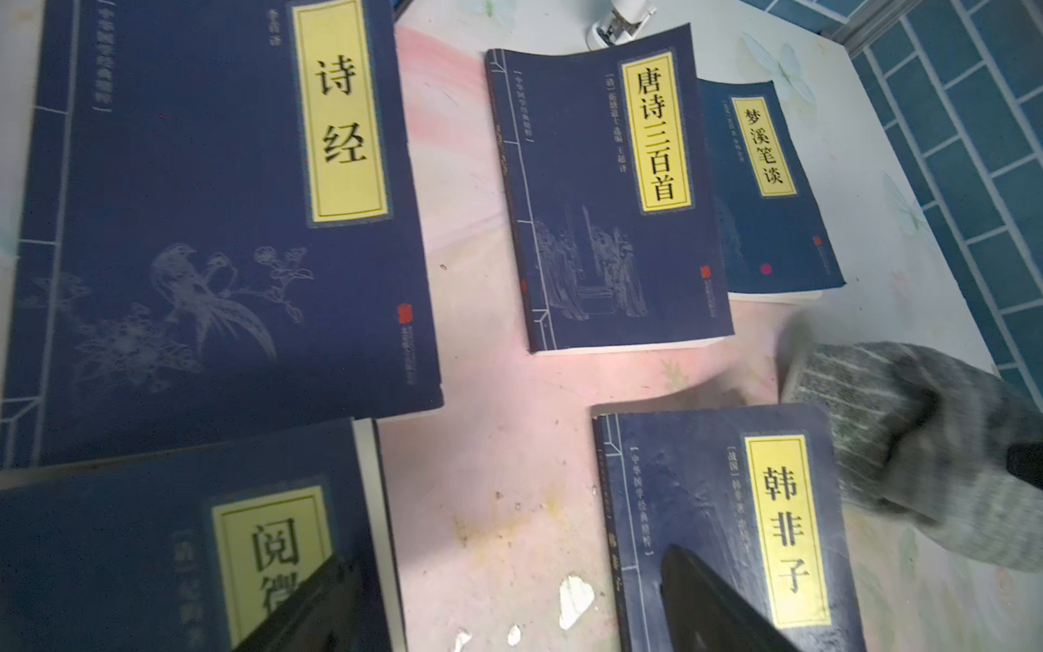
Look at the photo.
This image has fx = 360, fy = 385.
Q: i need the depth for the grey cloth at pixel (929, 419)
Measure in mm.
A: Its depth is about 221 millimeters.
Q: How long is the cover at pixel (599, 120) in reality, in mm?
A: About 177 millimeters.
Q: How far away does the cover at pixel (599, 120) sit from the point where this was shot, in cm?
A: Roughly 22.5 centimeters from the viewpoint.
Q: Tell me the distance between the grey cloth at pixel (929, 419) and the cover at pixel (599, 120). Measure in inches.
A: I get 10.3 inches.
